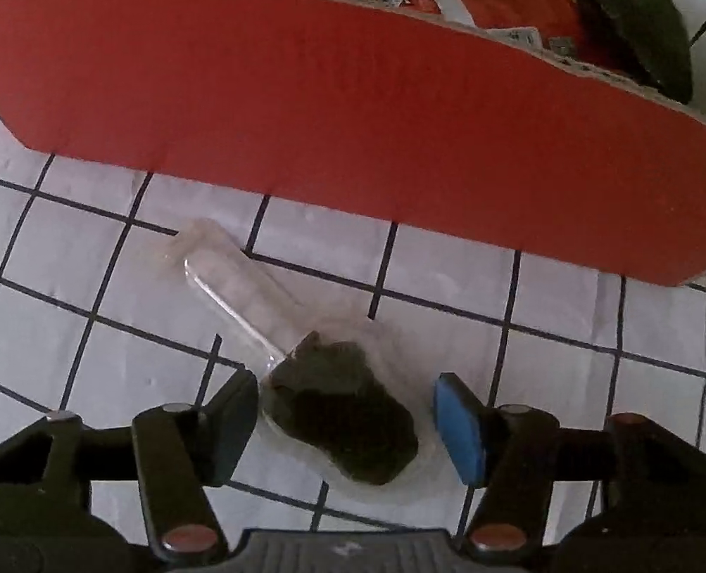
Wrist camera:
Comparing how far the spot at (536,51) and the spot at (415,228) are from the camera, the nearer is the spot at (536,51).
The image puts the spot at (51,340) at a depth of 6.5 inches.
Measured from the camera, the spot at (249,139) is 5.7 inches away.
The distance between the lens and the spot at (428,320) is 7.0 inches.
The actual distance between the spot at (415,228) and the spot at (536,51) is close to 4.2 inches.
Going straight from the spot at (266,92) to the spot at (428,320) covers 3.7 inches.
